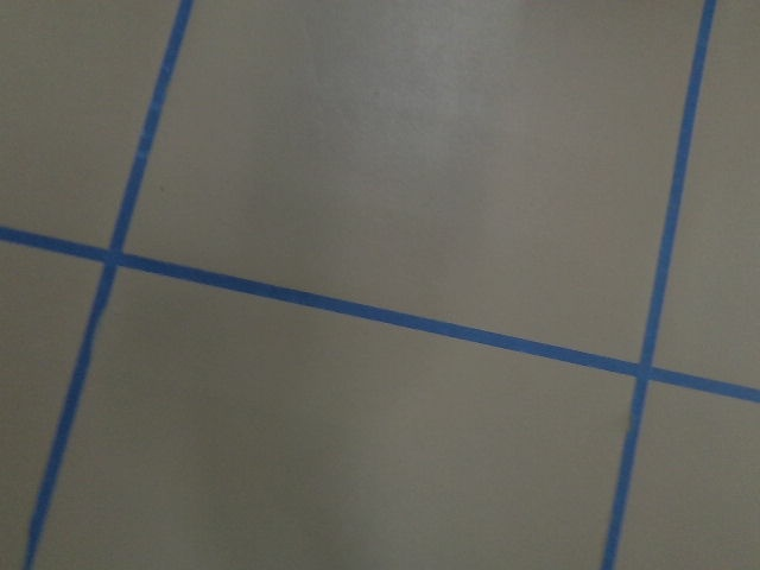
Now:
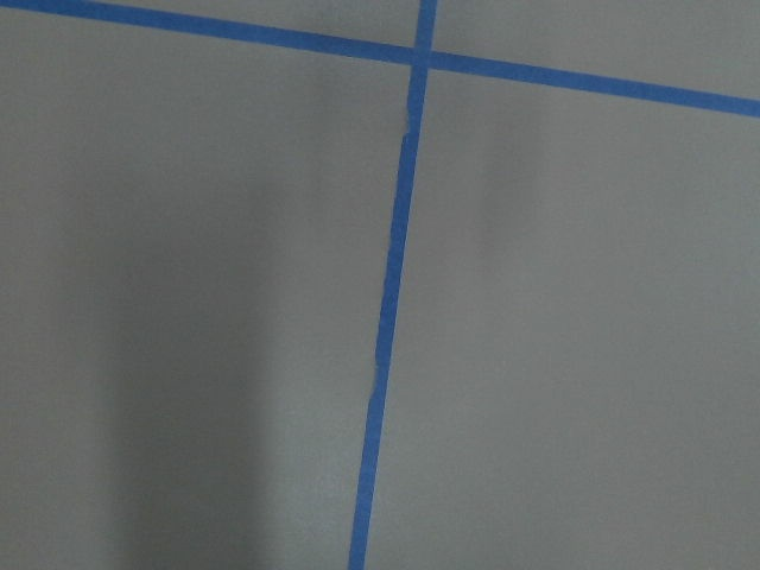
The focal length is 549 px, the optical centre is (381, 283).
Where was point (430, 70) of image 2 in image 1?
[650, 381]
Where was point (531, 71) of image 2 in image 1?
[728, 384]
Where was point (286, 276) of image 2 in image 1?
[530, 538]
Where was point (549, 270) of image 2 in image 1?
[738, 544]
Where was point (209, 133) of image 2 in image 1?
[479, 418]
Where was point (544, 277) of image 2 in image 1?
[734, 550]
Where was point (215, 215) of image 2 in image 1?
[478, 484]
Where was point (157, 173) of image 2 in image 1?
[436, 448]
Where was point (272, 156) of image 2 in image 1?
[526, 439]
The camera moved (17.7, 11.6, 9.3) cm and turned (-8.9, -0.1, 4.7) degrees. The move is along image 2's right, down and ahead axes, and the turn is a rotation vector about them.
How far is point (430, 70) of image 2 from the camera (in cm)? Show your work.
Same point in image 1: (650, 381)
Lens distortion: small
Without the rotation = (650, 381) rotated by (8.9, 0.1, -4.7) degrees = (651, 273)
Disparity in x = 651 − 430 = 221 px
Pixels from centre = 651 − 381 = 270 px
Depth = (focal length × move right − pixels from centre × move ahead) ÷ disparity = (549 × 17.7 − 270 × 9.3) ÷ 221 = (9717.3 − 2511) ÷ 221 = 7206.3 ÷ 221 = 32.6 cm
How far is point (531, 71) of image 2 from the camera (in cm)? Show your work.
Same point in image 1: (728, 384)
Lens distortion: small
Without the rotation = (728, 384) rotated by (8.9, 0.1, -4.7) degrees = (729, 269)
Disparity in x = 729 − 531 = 198 px
Pixels from centre = 729 − 381 = 348 px
Depth = (focal length × move right − pixels from centre × move ahead) ÷ disparity = (549 × 17.7 − 348 × 9.3) ÷ 198 = (9717.3 − 3236.4) ÷ 198 = 6480.9 ÷ 198 = 32.7 cm
